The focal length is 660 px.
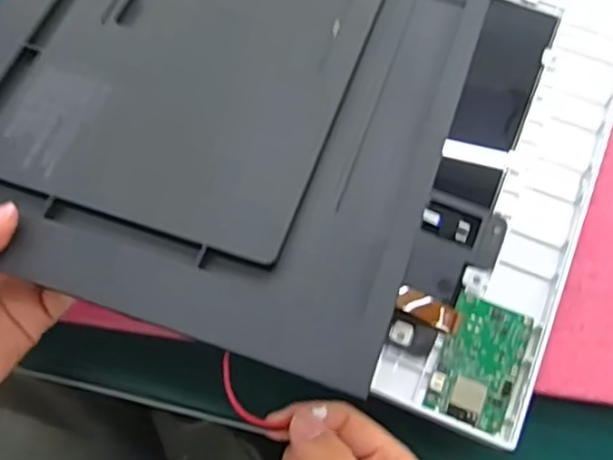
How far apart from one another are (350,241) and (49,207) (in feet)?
0.451

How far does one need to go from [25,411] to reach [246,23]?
0.331 m

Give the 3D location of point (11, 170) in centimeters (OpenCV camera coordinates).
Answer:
(-13.5, -2.8, 30.7)

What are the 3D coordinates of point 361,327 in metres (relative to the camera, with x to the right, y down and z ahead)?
(0.023, 0.040, 0.273)

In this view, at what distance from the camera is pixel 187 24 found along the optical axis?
353 mm

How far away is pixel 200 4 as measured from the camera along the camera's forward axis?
358 millimetres

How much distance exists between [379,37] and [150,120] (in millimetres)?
128

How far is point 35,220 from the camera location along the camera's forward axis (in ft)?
0.985

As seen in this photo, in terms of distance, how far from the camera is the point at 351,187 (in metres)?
0.309

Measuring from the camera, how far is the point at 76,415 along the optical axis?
0.517 m

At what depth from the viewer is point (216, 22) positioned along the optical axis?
1.169ft

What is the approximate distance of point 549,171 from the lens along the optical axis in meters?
0.371

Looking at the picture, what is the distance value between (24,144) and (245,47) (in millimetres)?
121

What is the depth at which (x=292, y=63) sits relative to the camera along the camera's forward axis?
13.40 inches

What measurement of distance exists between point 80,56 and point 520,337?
0.877ft

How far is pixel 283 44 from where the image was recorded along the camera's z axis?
0.348 meters

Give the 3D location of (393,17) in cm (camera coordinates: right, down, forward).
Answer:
(4.8, -11.6, 35.4)
